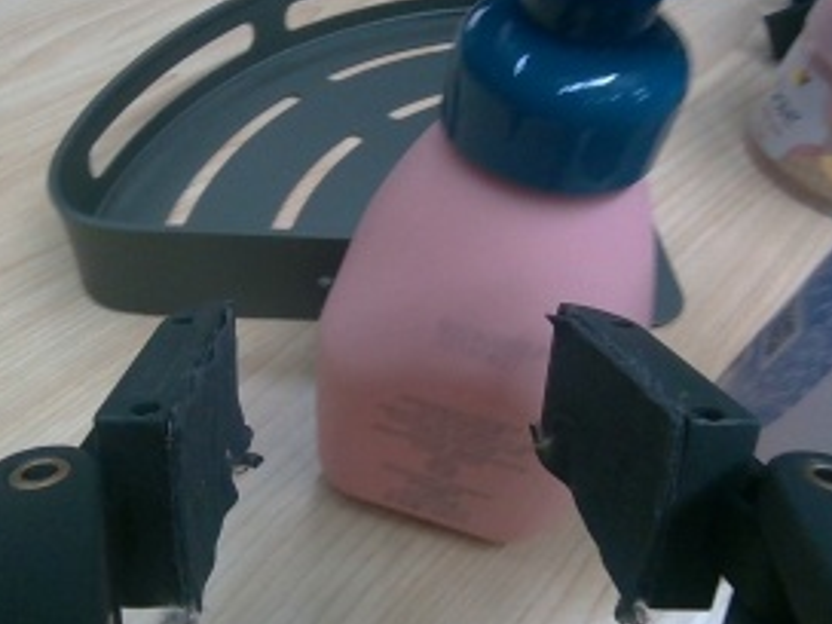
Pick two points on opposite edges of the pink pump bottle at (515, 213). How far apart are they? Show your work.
Real size ≈ 5.0 cm
Edges: (400, 165), (654, 271)
Size in pixels = √((654 − 400)² + (271 − 165)²) = 275 px
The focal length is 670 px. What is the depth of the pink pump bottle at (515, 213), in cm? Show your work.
Distance = focal length × real size / size in pixels = 670 × 5.0 / 275 = 12.2 cm
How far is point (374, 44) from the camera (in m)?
0.340
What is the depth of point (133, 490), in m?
0.073
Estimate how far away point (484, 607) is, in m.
0.176
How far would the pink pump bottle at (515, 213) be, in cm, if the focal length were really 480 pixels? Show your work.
Distance = focal length × real size / size in pixels = 480 × 5.0 / 275 = 8.7 cm
